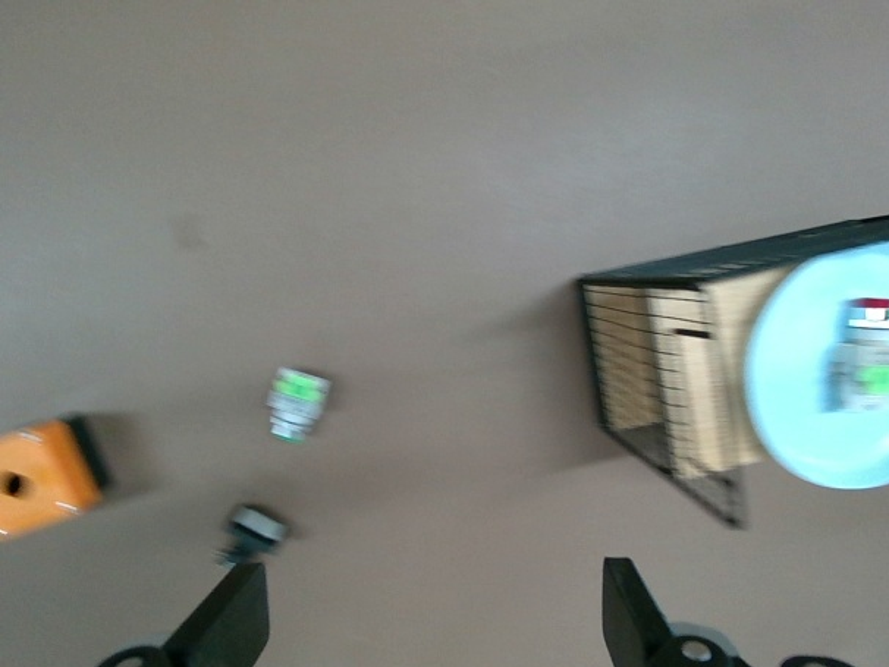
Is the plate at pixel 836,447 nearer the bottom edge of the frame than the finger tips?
No.
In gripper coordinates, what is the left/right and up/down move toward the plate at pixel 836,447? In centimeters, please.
Right: 28.8 centimeters / down: 3.0 centimeters.
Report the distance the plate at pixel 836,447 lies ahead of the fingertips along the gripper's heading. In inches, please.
About 10.5 inches.
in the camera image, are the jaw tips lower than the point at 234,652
No.
